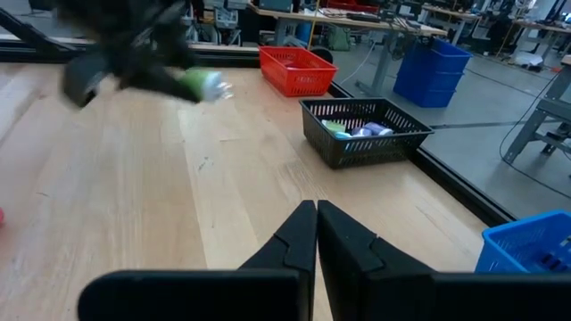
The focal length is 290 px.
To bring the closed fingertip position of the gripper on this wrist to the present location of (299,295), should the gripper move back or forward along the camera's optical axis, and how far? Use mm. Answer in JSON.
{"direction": "back", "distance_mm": 74}

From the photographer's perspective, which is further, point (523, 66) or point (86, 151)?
point (523, 66)

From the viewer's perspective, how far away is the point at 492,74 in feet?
12.658

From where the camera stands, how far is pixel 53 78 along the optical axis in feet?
1.539

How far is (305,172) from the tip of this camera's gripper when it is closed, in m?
0.246

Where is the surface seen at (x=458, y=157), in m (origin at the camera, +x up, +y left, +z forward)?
(0.030, -1.235, 2.094)

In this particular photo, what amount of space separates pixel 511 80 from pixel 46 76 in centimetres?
469.9

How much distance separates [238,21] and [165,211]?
6.520 feet

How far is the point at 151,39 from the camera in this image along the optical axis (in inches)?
10.64

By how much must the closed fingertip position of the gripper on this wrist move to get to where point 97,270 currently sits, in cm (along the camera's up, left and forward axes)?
(-6.3, 15.2, 10.5)

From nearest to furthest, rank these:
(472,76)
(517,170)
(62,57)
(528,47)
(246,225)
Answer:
(246,225) → (62,57) → (517,170) → (472,76) → (528,47)

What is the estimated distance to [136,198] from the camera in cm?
28.0

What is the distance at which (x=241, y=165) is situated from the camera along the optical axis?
1.142ft

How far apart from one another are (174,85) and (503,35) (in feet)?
18.110

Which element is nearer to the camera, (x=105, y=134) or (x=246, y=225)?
(x=246, y=225)

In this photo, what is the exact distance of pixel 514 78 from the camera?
3.773 metres

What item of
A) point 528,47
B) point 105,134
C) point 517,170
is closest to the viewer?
point 105,134

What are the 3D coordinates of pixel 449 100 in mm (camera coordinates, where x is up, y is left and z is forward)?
(598, -1575, 2817)

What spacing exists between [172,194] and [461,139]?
8.402 ft

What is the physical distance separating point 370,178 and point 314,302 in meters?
0.187

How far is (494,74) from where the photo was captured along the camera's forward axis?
3.872m

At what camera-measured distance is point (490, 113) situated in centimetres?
289.7

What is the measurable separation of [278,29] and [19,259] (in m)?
2.350

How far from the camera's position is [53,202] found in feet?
0.854

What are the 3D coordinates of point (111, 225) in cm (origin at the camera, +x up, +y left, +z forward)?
(-5.5, 15.3, 24.9)

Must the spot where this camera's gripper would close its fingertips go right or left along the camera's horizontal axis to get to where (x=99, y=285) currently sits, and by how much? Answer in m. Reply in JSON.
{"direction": "left", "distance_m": 0.034}

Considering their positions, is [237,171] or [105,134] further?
[105,134]
